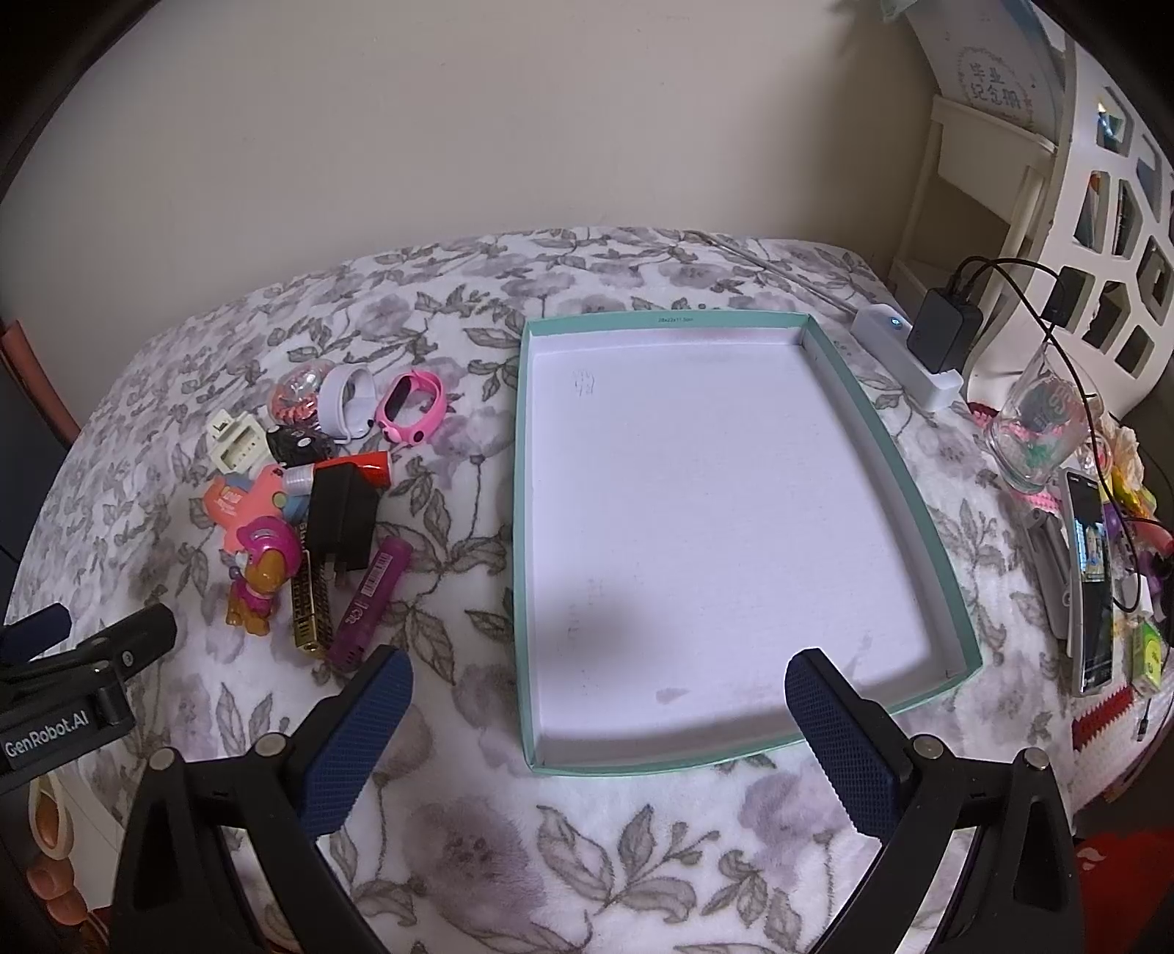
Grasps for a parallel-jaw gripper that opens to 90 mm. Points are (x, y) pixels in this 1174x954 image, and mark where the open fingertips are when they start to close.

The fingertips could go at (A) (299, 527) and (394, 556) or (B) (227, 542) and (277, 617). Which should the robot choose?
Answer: A

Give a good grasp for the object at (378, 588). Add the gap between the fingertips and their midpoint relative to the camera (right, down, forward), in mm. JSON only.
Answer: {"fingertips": [[285, 517], [330, 583]], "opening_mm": 66, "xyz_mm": [-162, 17, 215]}

